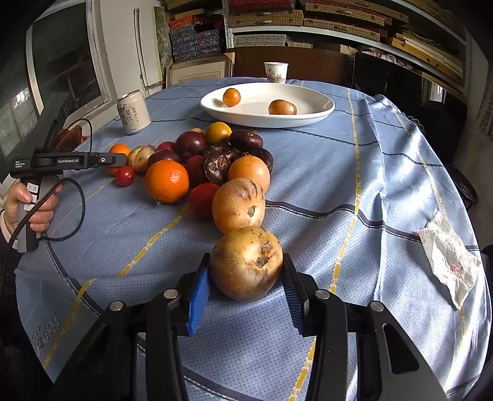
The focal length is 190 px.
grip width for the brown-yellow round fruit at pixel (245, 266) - 39 mm
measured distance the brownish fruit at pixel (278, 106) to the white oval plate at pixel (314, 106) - 139 mm
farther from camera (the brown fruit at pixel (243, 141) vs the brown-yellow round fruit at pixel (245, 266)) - The brown fruit
